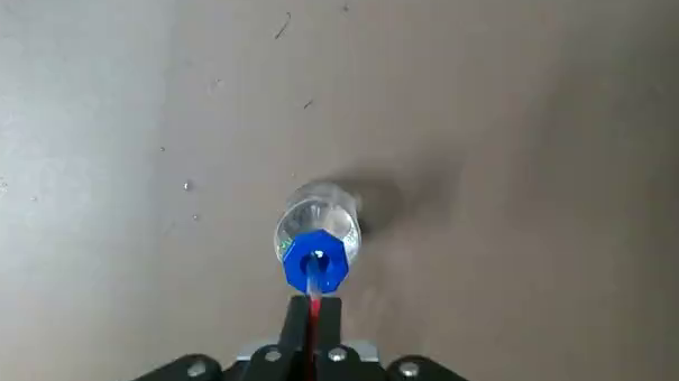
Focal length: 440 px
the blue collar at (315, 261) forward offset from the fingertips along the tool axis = 0.083m
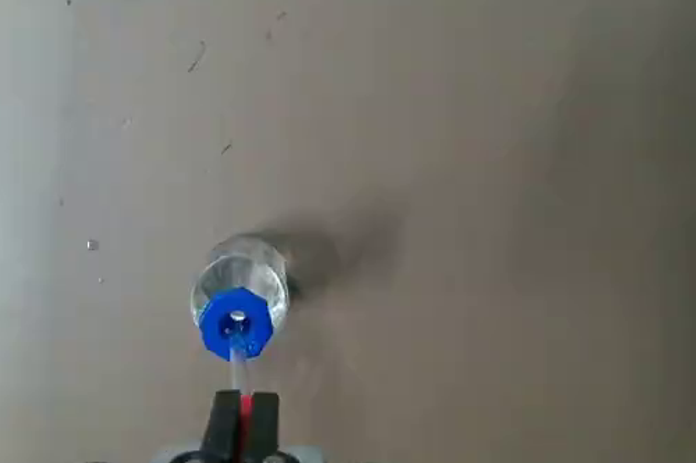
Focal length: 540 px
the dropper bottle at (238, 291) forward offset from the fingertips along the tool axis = 0.110m
